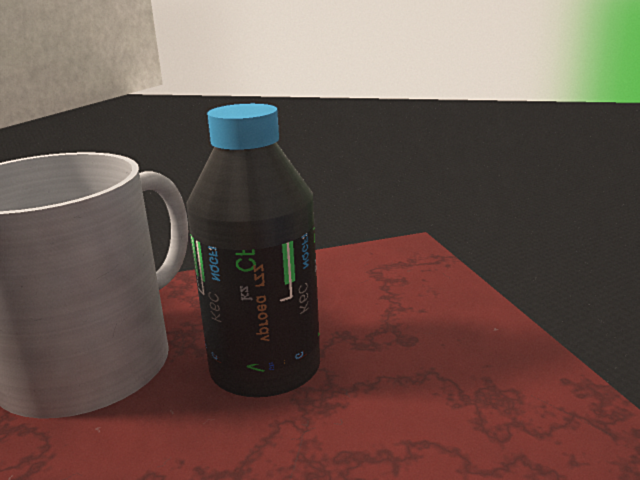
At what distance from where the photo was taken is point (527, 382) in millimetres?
288

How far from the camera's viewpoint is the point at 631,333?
155.6 cm

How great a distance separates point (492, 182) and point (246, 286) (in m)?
2.566

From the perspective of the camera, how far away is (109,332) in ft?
0.895

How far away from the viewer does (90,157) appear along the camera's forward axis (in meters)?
0.313

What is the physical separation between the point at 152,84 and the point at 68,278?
5501mm

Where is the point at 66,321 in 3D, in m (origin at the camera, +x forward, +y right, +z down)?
(0.260, -0.110, 0.035)

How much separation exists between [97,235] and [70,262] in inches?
0.62

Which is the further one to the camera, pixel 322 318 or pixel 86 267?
pixel 322 318

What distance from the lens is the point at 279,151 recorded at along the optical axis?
26.3cm

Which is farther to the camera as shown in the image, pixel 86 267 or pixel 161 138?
pixel 161 138

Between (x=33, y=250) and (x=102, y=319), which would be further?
(x=102, y=319)

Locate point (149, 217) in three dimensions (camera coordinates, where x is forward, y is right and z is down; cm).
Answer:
(244.2, -69.7, -9.2)

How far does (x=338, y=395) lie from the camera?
11.20 inches

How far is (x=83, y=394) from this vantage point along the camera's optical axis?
27.6cm

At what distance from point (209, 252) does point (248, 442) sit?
84 mm

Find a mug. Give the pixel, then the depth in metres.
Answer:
(81, 282), 0.257 metres

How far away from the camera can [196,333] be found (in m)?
0.339
